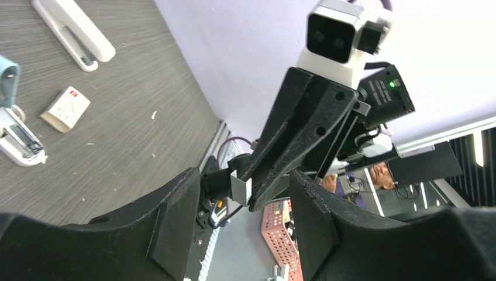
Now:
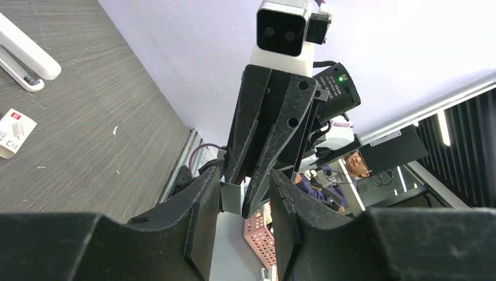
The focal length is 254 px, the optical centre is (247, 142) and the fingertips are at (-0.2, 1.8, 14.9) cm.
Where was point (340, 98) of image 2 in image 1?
[389, 105]
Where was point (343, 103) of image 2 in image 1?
[393, 110]
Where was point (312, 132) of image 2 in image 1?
[357, 136]
